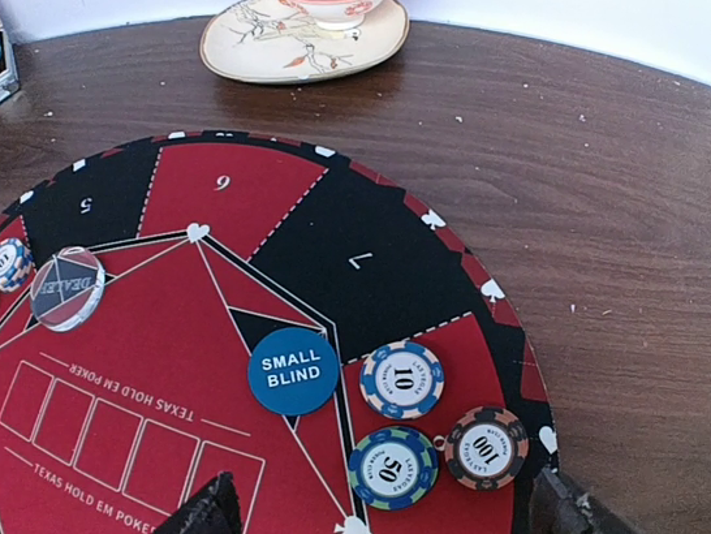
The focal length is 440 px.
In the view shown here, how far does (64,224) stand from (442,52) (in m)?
0.362

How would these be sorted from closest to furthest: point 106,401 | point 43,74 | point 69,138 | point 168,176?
point 106,401 < point 168,176 < point 69,138 < point 43,74

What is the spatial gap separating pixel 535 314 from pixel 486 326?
33 mm

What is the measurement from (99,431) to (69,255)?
12.8 cm

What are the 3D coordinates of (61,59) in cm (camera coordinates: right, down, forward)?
(-38.1, -26.3, 43.9)

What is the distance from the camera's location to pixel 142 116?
0.352m

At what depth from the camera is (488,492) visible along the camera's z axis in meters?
0.191

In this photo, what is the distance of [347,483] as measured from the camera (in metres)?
0.198

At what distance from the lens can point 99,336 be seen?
0.243 metres

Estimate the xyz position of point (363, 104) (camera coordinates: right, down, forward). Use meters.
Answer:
(0.006, -0.131, 0.341)

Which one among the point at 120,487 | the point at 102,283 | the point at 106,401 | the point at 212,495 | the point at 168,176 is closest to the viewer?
the point at 212,495

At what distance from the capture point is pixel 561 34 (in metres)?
0.406

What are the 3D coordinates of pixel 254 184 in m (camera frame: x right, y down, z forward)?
(-0.070, -0.057, 0.298)

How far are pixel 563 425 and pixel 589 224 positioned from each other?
14.1cm

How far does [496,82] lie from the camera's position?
35.6cm

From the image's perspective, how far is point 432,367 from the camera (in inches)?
8.50

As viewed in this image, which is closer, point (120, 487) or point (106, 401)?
point (120, 487)

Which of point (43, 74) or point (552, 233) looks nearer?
point (552, 233)

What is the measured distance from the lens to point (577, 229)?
271mm

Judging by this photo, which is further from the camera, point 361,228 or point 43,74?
point 43,74

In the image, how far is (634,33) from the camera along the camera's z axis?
0.376m

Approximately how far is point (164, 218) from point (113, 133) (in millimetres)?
132

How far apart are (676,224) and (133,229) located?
397mm
